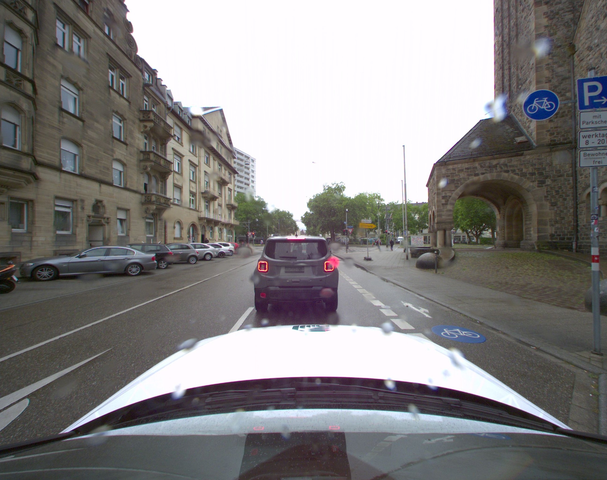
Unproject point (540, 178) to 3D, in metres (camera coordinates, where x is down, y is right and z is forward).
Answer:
(-3.63, 14.28, 13.94)

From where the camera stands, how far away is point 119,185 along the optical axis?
19.2m

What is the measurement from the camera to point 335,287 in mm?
4454

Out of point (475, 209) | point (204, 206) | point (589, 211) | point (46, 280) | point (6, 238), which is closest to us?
point (46, 280)

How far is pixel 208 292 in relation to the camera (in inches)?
278

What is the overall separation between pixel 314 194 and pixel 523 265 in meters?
70.5

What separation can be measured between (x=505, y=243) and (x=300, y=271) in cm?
2141

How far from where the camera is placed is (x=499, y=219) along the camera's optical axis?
19.9m

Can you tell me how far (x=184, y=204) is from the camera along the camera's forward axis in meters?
27.1

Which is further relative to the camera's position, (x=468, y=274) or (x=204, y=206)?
(x=204, y=206)

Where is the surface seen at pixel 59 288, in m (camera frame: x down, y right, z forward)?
(1.70, -8.55, 7.83)

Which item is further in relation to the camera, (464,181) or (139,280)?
(464,181)

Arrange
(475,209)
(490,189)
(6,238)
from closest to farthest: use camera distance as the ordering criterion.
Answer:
(6,238) → (490,189) → (475,209)

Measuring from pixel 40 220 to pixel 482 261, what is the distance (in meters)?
23.4

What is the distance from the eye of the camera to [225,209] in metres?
41.0

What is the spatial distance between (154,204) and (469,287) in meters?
23.0

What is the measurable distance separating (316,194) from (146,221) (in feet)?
198

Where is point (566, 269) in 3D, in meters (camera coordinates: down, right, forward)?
(1.17, 9.93, 8.71)

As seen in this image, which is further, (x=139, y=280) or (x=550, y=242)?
(x=550, y=242)

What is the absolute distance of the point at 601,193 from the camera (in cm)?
1165

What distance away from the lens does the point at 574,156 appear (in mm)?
2992

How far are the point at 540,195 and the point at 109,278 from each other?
78.1 feet

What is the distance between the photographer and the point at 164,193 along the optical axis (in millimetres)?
22978
